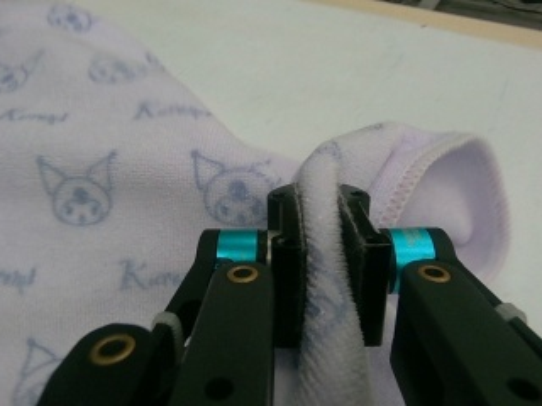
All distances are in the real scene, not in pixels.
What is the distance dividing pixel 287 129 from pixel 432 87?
103 millimetres

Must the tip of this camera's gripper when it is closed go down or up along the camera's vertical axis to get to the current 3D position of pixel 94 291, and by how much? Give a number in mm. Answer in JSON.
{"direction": "down", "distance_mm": 26}

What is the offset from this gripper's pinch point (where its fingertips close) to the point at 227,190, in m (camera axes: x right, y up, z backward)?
(-0.028, 0.011, -0.036)

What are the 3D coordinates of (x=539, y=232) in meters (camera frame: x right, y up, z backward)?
(0.123, -0.014, -0.165)

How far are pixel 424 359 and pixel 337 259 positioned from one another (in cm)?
3.0

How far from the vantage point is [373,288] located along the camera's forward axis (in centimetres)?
8.0

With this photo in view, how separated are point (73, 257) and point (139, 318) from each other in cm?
4.0

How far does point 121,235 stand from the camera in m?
0.148

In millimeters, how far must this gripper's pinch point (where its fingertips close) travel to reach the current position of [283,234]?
29

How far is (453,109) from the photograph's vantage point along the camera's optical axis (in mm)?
223

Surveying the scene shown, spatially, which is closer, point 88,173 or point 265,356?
point 265,356

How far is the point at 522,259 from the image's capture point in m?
0.157

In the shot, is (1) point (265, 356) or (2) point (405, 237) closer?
(1) point (265, 356)

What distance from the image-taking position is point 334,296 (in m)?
0.085

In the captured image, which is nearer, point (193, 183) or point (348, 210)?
point (348, 210)

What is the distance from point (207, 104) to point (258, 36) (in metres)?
0.092

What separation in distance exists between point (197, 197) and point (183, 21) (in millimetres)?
235

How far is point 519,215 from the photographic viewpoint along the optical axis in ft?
0.563

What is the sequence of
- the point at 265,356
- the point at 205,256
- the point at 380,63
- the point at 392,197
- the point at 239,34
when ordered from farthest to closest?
1. the point at 239,34
2. the point at 380,63
3. the point at 392,197
4. the point at 205,256
5. the point at 265,356

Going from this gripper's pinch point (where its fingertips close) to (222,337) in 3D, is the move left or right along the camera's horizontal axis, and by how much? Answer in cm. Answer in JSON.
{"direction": "left", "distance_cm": 1.8}

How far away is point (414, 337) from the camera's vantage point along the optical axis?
6.7cm

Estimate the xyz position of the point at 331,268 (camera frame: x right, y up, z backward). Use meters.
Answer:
(0.014, -0.016, -0.088)

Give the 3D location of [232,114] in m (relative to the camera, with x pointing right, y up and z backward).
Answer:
(-0.024, 0.056, -0.233)

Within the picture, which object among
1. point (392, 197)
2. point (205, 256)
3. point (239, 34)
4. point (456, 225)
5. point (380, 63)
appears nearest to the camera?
point (205, 256)

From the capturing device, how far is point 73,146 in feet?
0.509

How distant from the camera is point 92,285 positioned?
0.135 m

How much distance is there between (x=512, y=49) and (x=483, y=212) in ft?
0.615
